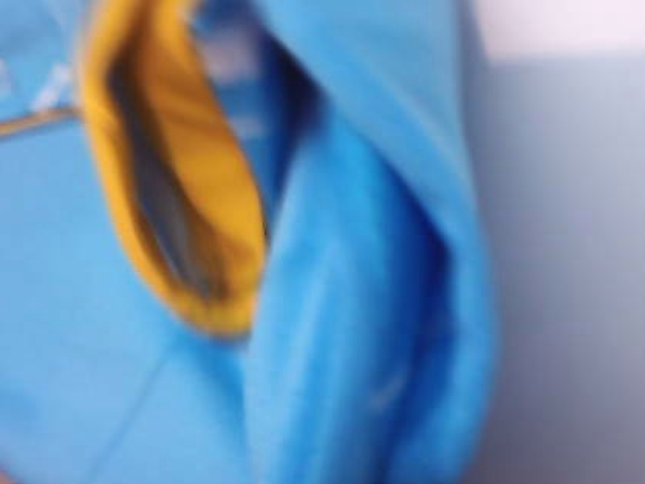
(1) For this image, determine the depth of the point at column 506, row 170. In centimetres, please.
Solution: 15.9
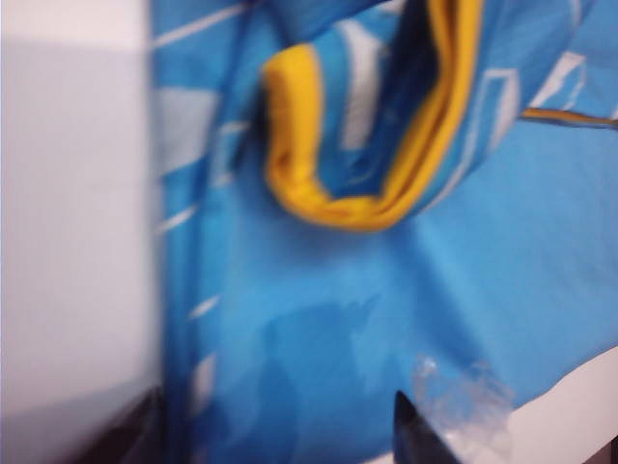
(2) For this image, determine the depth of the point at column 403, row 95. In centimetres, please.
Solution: 12.9
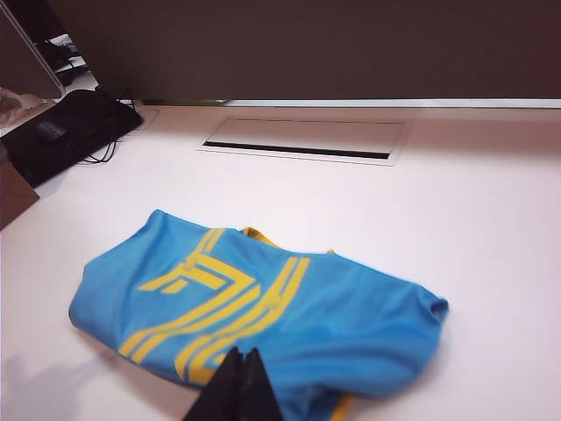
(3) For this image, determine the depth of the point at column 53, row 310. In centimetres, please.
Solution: 54.6
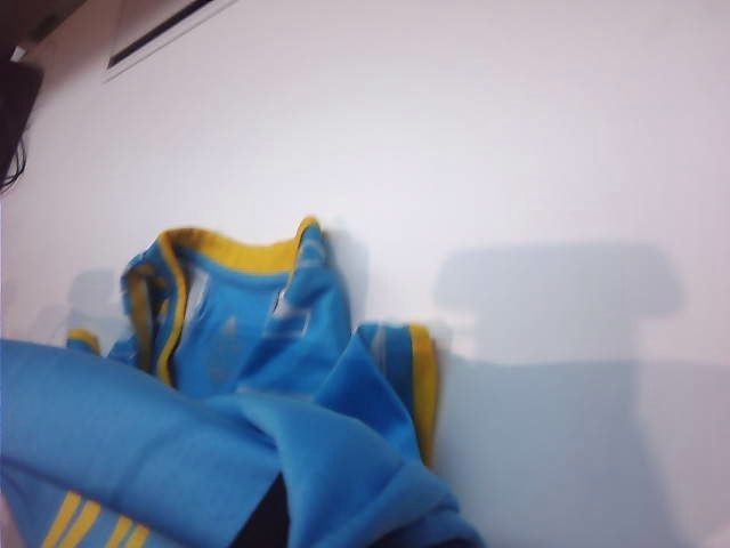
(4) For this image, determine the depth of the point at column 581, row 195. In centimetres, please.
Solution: 20.6
